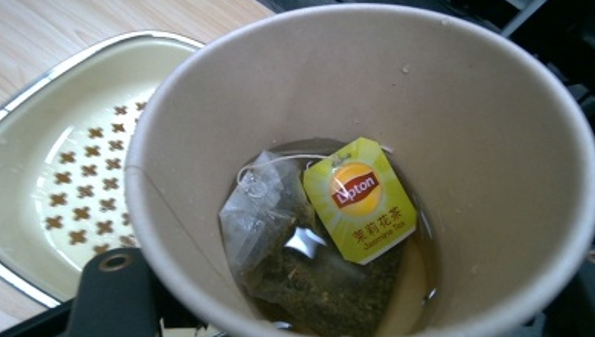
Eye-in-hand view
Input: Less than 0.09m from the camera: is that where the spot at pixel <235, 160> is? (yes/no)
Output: no
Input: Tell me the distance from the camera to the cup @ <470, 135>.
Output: about 0.10m
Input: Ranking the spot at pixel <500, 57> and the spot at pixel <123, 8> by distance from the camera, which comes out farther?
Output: the spot at pixel <123, 8>
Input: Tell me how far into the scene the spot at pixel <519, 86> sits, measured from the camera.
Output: about 0.08m
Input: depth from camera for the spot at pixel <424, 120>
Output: about 0.11m
